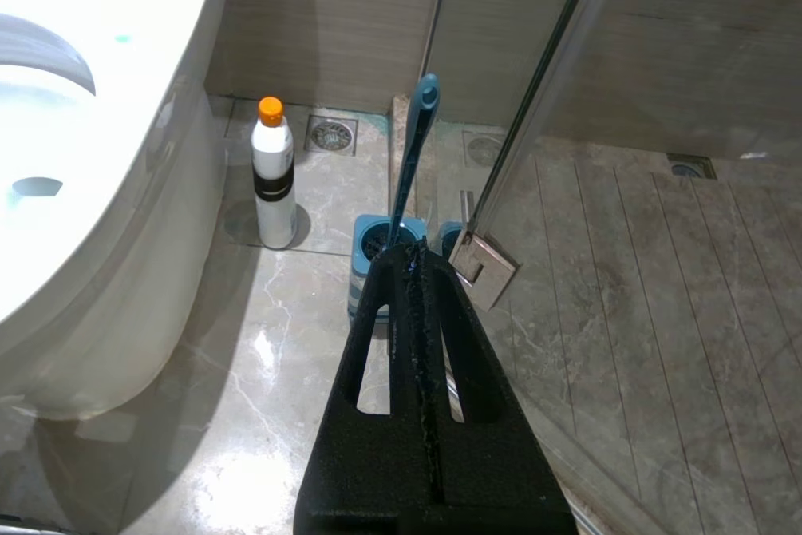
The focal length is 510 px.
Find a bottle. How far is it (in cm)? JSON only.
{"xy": [272, 176], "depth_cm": 76.1}
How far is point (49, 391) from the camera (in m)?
0.640
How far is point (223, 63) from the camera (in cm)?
101.0
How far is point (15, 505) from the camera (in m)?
0.683
